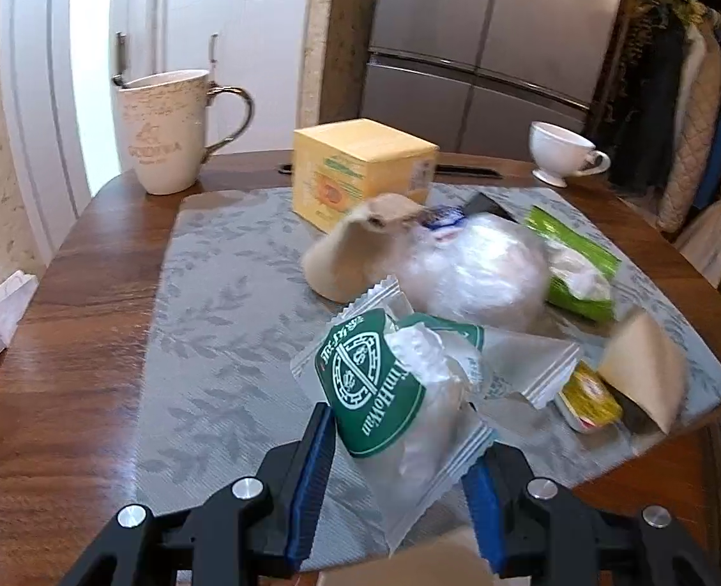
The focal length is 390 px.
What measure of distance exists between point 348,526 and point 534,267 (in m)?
0.148

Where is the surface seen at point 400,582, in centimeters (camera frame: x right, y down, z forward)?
(1.4, 11.4, 12.4)

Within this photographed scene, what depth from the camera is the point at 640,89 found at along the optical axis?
0.934 m

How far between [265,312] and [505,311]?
136mm

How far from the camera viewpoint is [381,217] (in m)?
0.197

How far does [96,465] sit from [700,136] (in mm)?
1428

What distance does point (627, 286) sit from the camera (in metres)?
0.293

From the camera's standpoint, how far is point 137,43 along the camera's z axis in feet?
4.322

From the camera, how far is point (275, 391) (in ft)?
0.619

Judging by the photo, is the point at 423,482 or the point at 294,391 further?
the point at 294,391

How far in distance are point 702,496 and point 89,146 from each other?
2.098 metres

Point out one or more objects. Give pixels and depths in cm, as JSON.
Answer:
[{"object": "green-and-white wrapper", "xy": [391, 392], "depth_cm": 10.1}]

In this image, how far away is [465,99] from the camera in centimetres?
101.7

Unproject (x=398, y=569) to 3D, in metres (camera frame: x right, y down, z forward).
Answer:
(0.013, 0.109, 0.128)

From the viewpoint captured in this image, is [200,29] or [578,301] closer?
[578,301]

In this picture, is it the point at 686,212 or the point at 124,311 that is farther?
the point at 686,212

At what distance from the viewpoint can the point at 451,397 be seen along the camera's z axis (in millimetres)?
92

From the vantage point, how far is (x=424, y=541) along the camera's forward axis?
13.6 centimetres
